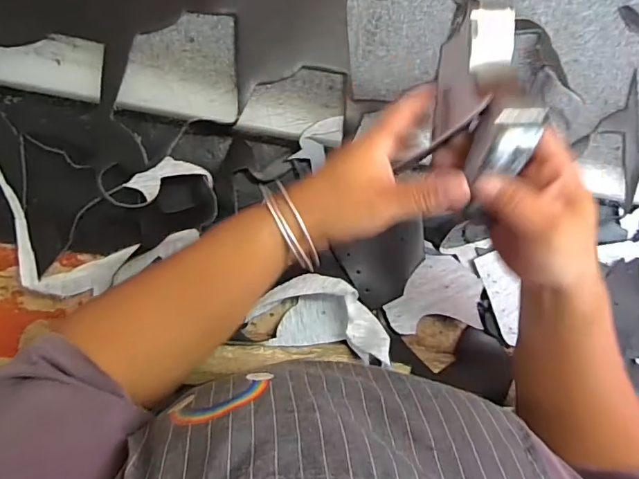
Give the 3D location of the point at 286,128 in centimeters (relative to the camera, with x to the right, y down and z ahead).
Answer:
(-3.1, -10.3, 42.4)

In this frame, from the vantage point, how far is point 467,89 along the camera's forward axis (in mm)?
317

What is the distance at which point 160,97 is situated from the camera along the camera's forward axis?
1.335 feet

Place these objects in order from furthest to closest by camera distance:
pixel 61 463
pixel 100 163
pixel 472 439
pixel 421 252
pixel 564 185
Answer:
pixel 421 252 > pixel 100 163 > pixel 564 185 > pixel 472 439 > pixel 61 463

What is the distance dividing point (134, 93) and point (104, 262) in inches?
6.01

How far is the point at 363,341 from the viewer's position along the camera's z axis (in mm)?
435

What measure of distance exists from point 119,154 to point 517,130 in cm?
32.2

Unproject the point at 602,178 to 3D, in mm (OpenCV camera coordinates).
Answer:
(298, -64, 483)

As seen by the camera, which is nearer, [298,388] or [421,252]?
[298,388]

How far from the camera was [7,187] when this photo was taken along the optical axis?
41.1 centimetres

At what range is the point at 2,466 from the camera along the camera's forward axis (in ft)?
0.72

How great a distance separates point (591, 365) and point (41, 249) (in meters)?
0.46

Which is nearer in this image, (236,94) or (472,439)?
(472,439)

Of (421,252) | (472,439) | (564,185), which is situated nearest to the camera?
(472,439)

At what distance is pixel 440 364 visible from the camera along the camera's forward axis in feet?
1.48

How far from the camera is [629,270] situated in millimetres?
514

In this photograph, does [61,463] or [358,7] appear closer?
[61,463]

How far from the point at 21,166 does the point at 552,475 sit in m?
0.47

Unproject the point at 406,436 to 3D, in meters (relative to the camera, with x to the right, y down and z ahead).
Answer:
(0.049, 0.111, 0.259)

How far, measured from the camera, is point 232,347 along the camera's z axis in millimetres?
413

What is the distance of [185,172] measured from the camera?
419 mm

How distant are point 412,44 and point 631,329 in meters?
0.39

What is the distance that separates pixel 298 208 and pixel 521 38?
32.1 cm
